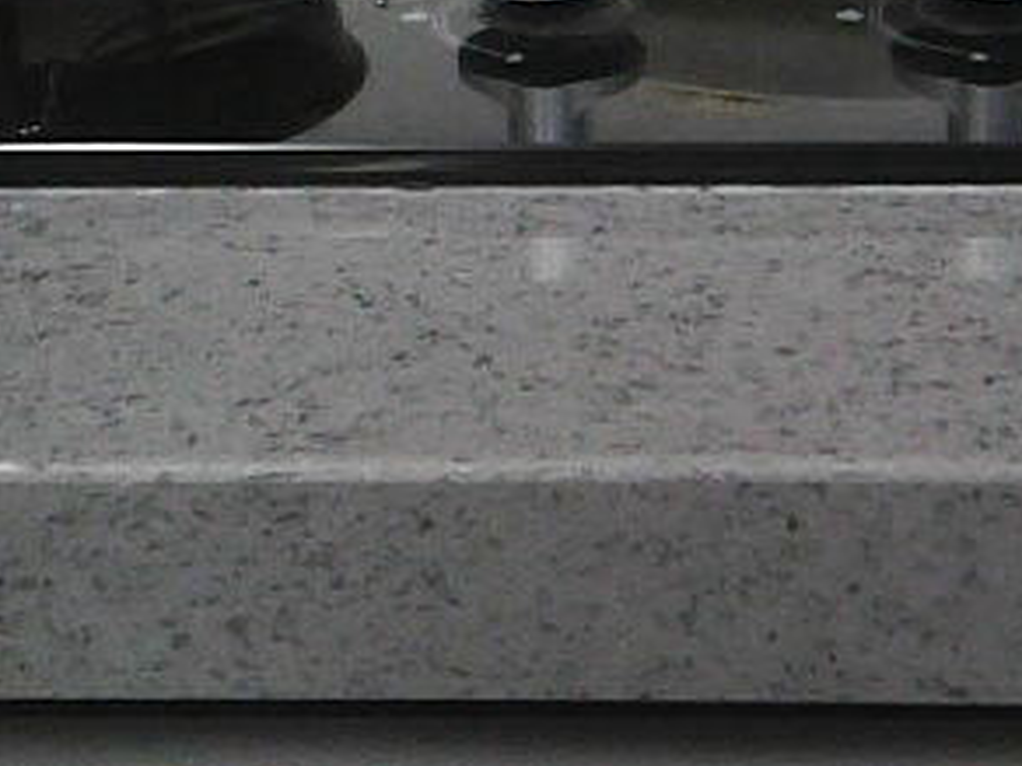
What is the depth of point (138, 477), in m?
0.23
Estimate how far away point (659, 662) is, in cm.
24.5
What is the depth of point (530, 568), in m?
0.24
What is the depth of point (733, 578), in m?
0.24
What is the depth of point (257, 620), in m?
0.24
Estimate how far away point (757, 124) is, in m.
0.87
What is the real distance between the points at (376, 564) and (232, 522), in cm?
2.0
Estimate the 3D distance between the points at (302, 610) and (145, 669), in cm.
2.7
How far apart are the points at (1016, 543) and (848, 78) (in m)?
0.18
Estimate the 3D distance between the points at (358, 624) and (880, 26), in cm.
20.4
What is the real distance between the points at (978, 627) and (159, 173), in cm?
16.7
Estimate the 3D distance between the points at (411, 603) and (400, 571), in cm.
0.5
